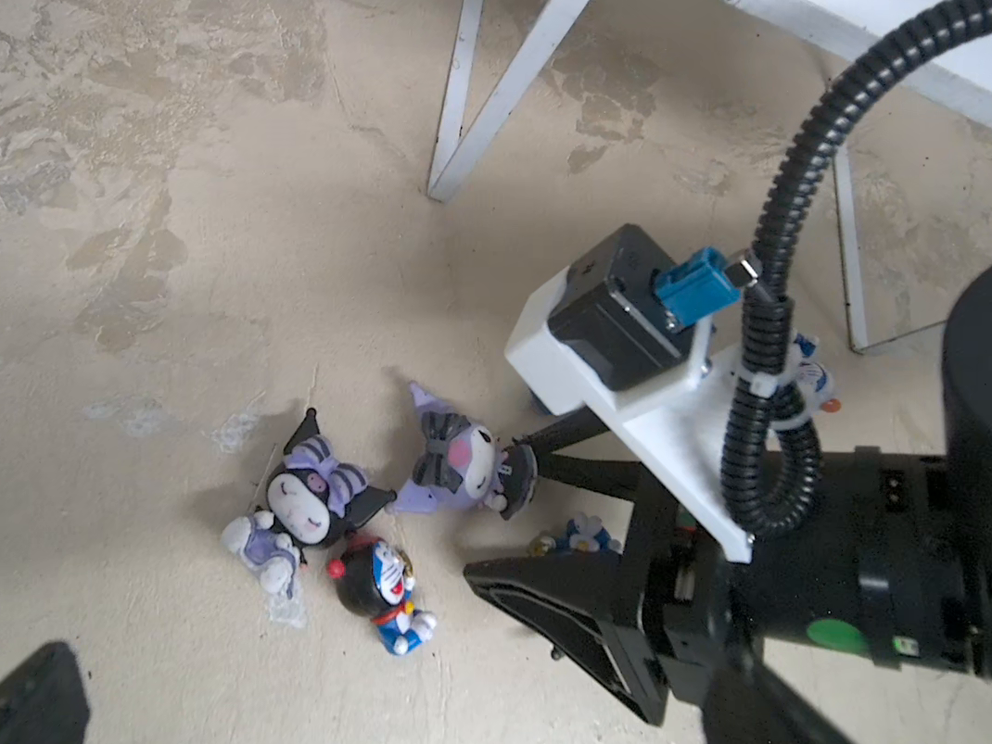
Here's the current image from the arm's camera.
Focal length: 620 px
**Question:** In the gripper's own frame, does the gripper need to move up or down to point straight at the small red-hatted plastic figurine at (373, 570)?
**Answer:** Down

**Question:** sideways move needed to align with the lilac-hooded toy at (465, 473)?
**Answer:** 2.6 cm to the right

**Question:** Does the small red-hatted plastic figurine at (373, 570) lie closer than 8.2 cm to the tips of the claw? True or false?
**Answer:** False

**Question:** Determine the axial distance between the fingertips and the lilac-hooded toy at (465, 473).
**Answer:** Roughly 14.5 cm

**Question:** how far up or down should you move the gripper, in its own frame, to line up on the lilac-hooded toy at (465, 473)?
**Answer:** 7.9 cm down

